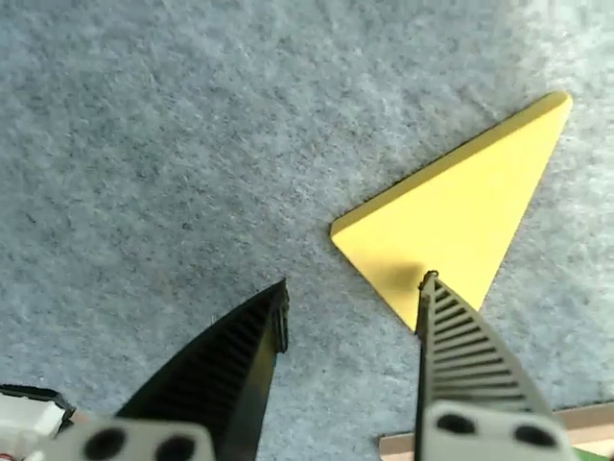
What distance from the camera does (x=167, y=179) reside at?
0.136 metres

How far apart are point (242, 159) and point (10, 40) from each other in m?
0.071

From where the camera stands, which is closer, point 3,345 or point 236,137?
point 236,137

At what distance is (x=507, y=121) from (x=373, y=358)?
0.329 ft

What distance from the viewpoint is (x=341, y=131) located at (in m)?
0.118

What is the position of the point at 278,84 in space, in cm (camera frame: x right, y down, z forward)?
(-0.7, -3.8, 11.4)

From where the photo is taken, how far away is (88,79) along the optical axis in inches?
4.78

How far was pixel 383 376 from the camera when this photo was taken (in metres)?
0.173

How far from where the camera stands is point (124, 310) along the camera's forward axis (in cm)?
17.6

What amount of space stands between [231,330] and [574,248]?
100 millimetres

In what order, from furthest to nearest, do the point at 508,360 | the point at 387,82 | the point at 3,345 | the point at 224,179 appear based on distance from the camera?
the point at 3,345, the point at 224,179, the point at 387,82, the point at 508,360

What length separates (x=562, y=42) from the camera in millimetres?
98

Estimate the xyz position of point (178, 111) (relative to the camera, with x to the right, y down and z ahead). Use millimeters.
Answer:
(-36, -33, 123)

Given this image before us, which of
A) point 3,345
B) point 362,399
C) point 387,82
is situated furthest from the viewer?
point 3,345

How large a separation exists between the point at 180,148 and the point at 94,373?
0.136 metres

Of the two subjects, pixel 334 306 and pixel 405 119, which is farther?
pixel 334 306

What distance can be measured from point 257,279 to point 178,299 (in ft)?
0.116

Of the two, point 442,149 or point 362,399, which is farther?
point 362,399

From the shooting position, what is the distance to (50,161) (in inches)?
5.51

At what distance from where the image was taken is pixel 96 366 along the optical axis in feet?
0.666

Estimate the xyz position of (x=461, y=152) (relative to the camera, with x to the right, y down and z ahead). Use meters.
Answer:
(0.040, -0.020, 0.111)

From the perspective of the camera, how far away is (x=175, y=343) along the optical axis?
183mm

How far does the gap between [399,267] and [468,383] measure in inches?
1.89
